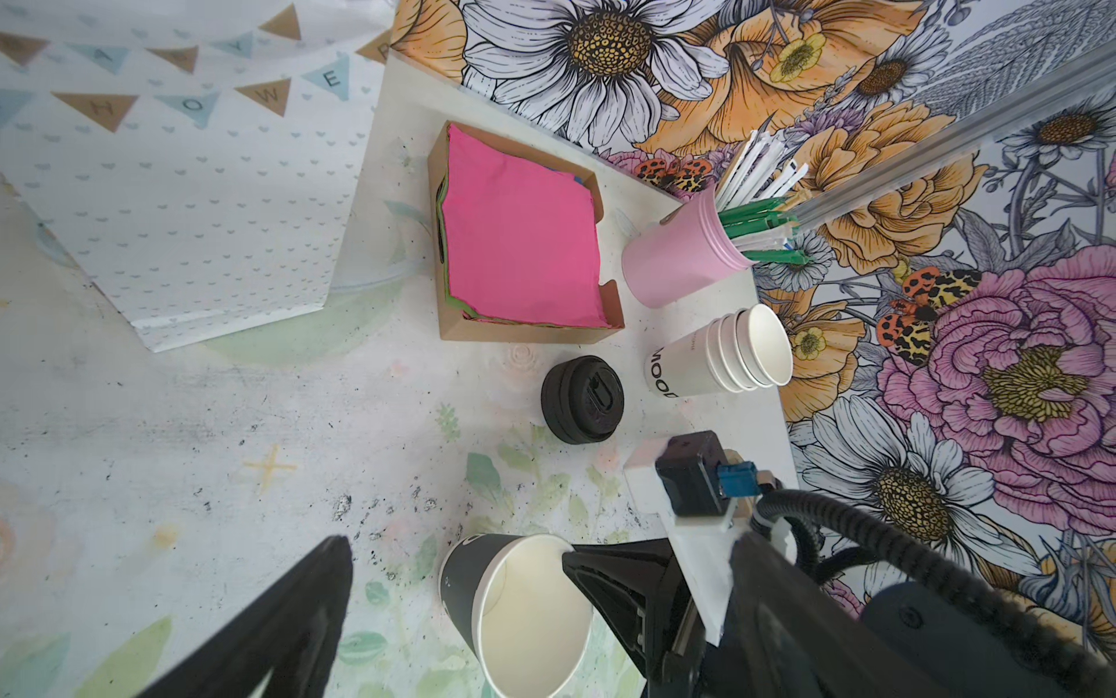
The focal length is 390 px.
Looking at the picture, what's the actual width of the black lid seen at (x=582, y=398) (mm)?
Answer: Around 96mm across.
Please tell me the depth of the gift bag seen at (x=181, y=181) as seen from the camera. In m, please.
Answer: Close to 0.16m.
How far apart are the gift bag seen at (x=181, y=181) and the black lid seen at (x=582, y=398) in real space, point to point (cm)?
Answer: Just about 34cm.
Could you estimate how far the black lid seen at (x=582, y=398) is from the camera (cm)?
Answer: 41cm from the camera.
